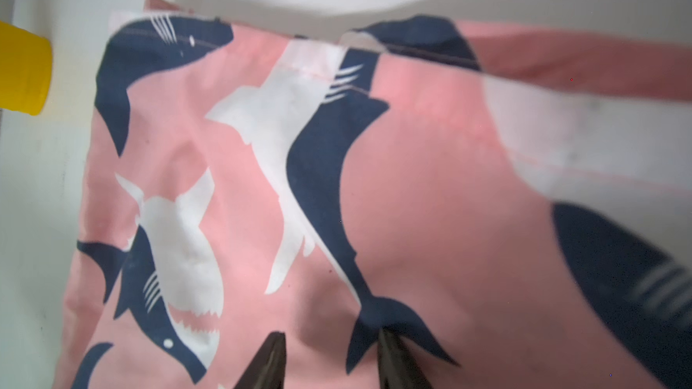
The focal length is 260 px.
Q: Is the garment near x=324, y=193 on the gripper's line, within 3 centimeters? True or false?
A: False
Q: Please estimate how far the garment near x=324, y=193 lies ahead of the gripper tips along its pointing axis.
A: The garment near x=324, y=193: 2.3 centimeters.
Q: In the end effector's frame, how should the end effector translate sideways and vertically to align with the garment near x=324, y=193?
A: Move the gripper 0.1 centimeters left and 4.7 centimeters up.
